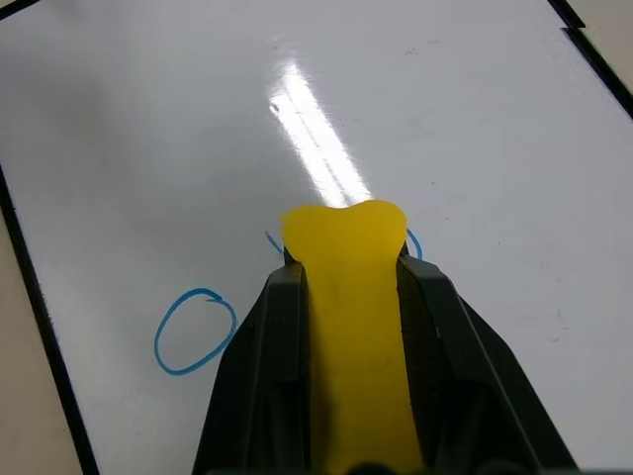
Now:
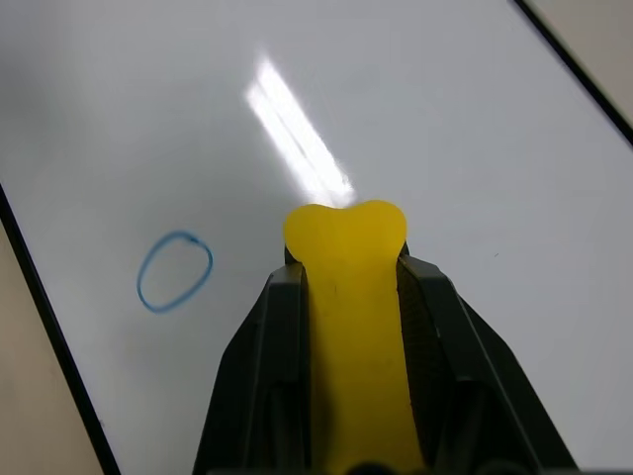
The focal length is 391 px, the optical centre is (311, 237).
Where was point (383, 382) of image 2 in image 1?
moved
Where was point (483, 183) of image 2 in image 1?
[537, 238]
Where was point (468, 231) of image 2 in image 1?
[518, 291]
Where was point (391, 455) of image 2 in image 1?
on the gripper
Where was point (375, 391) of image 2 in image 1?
moved
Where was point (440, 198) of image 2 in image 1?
[489, 252]
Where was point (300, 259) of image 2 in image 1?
on the gripper
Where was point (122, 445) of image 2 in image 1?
out of view
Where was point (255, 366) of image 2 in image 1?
on the gripper
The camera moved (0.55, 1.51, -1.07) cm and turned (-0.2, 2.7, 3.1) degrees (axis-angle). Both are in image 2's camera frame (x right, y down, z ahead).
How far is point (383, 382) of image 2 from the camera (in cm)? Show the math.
Match in image 1: it moved, so can't triangulate
Estimated depth ≈ 8.5 cm
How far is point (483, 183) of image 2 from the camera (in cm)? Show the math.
Match in image 1: (537, 238)
Lens distortion: small
Without the rotation = (537, 238) rotated by (0.2, -2.7, -3.1) degrees = (513, 225)
Shift in y = 225 - 183 = 42 px
Pixels from centre = 225 - 237 = -12 px
Depth = (focal length · move down - pixels from centre · move ahead) / shift = (391 · 1.51 - (-12) · (-1.07)) / 42 = (590.41 - 12.84) / 42 = 577.57 / 42 = 13.8 cm
